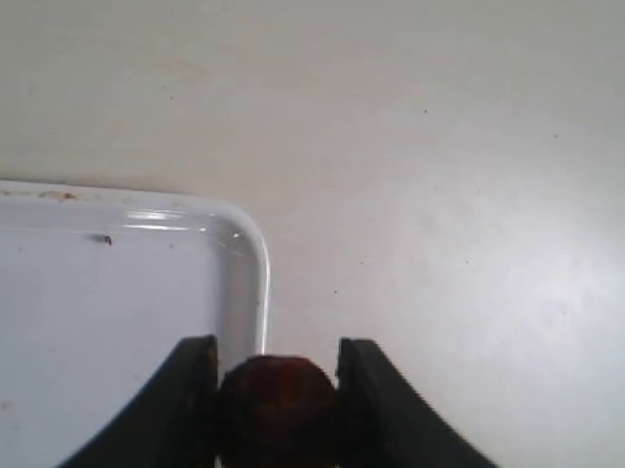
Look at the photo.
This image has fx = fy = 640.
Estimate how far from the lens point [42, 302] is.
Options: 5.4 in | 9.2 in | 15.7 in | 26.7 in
9.2 in
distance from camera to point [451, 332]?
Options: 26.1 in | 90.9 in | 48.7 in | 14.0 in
14.0 in
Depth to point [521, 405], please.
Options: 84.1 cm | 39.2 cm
39.2 cm
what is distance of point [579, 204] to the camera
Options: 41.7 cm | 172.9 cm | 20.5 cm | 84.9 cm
41.7 cm
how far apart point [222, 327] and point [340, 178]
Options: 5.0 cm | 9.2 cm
9.2 cm
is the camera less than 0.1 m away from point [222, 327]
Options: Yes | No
No
